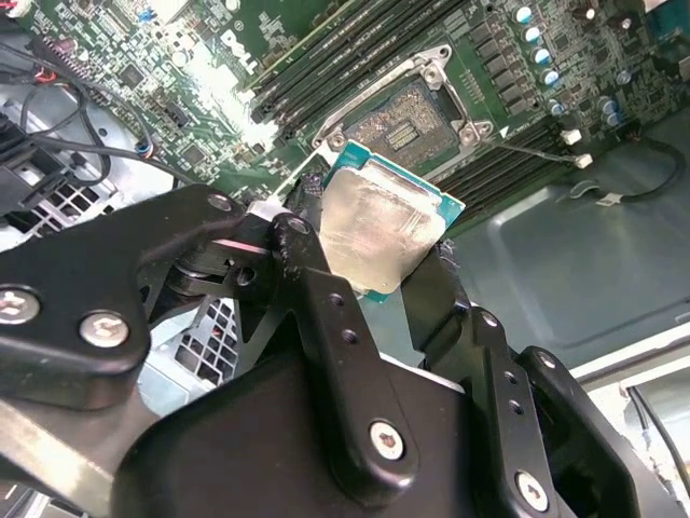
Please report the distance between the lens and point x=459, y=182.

296 millimetres

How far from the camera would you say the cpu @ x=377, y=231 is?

144 millimetres

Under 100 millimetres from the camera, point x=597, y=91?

No

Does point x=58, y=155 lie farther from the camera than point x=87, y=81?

Yes

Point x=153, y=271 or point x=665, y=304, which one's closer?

Point x=153, y=271

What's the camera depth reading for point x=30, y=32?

248 millimetres

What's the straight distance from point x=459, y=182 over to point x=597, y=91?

99 millimetres

